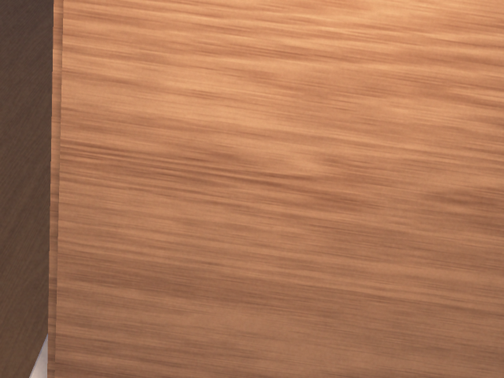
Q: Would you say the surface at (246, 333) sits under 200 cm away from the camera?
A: Yes
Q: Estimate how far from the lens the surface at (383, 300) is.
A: 68.9 cm
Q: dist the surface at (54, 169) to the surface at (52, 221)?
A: 4.7 cm
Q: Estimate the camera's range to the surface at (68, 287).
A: 70.3 cm
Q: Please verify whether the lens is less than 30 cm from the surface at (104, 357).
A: No
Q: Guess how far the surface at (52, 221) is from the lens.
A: 67.7 cm
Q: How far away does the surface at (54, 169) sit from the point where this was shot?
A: 65.3 cm
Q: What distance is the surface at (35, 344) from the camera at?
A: 182.7 cm
